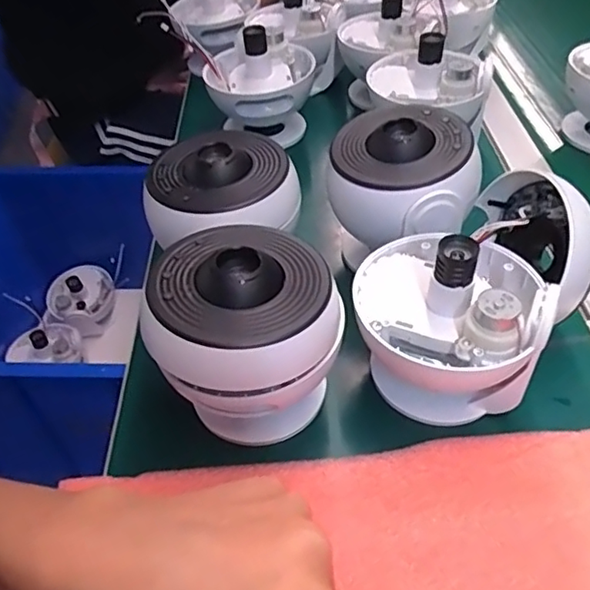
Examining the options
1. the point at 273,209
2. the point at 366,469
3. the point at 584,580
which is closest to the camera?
the point at 584,580

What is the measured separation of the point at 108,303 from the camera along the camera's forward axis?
1010mm

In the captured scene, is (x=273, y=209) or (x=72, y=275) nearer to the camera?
(x=273, y=209)

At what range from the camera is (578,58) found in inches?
22.70

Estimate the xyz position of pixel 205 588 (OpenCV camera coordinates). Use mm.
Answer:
(-28, 93, 180)

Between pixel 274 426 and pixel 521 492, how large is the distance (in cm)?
15.3

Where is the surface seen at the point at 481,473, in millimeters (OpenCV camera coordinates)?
(112, 107, 342)

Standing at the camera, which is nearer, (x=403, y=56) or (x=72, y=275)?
(x=403, y=56)

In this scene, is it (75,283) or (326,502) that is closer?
(326,502)

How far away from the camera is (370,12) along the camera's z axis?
67.4cm

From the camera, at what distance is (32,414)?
66.2cm

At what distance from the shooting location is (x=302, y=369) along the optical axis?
0.31 metres

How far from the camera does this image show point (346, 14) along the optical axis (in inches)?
26.02

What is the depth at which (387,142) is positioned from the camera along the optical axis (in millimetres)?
417

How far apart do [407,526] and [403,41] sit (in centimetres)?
48.9

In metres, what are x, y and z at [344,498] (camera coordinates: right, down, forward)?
(0.029, 0.119, 0.334)

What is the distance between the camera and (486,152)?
1.986 feet

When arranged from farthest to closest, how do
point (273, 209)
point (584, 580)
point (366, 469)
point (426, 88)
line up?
point (426, 88) > point (273, 209) > point (366, 469) > point (584, 580)

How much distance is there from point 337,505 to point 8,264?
86.0 cm

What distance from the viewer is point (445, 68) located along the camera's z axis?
536mm

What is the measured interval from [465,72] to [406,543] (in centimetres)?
40.8

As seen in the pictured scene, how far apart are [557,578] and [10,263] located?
958 millimetres

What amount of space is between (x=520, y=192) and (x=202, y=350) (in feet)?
0.90
